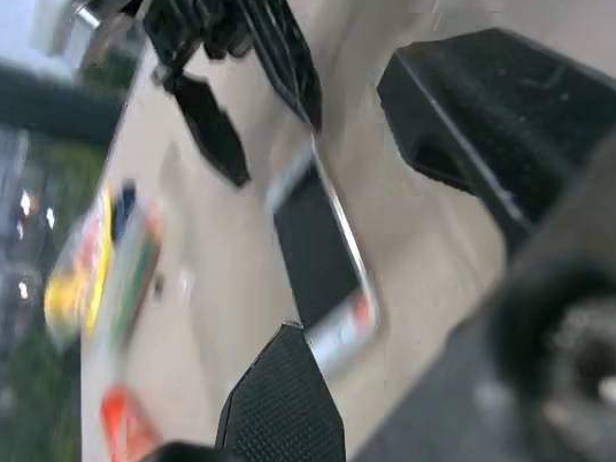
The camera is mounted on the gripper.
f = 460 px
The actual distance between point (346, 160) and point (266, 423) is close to 15.9 cm.
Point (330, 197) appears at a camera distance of 22.5 cm.
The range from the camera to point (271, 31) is 19.9 cm.
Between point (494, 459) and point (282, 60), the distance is 19.0 cm.
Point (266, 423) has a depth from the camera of 7.9 cm.
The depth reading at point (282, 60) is 19.8 cm.
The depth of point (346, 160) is 22.0 cm.
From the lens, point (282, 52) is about 19.9 cm away.
